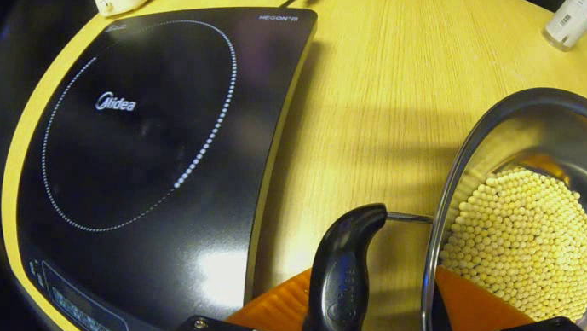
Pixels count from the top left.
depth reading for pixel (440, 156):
0.185 metres
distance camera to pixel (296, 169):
0.192 metres
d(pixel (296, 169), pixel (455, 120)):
0.140 metres
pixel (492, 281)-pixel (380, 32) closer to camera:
pixel (492, 281)
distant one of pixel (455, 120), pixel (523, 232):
pixel (455, 120)
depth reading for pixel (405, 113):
0.204 metres
